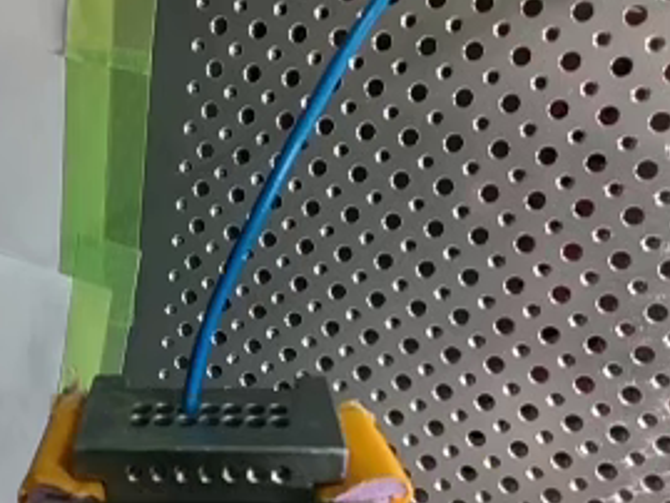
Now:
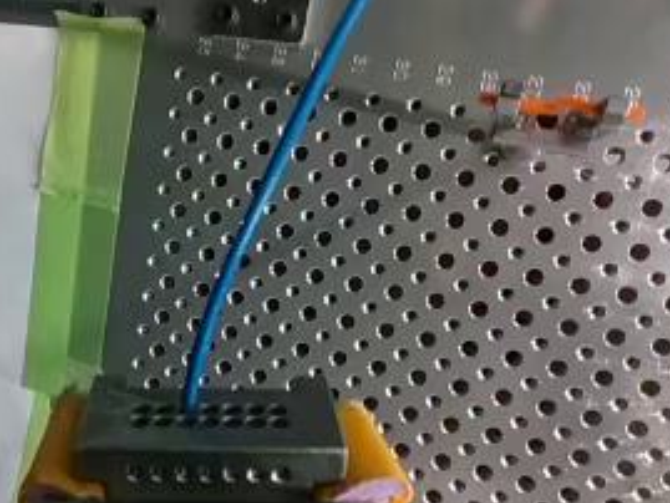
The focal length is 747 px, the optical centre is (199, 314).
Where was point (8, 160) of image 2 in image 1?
[30, 27]
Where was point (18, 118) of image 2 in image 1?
out of view
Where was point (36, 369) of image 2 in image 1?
[72, 255]
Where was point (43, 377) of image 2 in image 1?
[81, 262]
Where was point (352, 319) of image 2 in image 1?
[408, 178]
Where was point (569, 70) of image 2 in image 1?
out of view
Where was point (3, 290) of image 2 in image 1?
[34, 171]
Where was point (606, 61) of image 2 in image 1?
out of view
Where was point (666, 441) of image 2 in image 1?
out of view
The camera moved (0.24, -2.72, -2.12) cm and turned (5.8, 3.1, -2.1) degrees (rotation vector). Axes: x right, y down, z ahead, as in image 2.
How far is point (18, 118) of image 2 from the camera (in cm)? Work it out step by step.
In image 1: out of view, so can't triangulate
Depth by eye ≈ 42.9 cm
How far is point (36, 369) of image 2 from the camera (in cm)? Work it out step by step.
In image 1: (72, 255)
Lens distortion: small
With the camera's turn undone = (72, 255) rotated by (-5.8, -3.1, 2.1) degrees = (31, 325)
Disparity in y = 325 - 369 = -44 px
Pixels from centre = 325 - 314 = 11 px
Depth = (focal length · move down - pixels from centre · move ahead) / disparity = (747 · (-2.72) - 11 · (-2.12)) / (-44) = (-2031.84 - (-23.32)) / (-44) = -2008.52 / (-44) = 45.6 cm
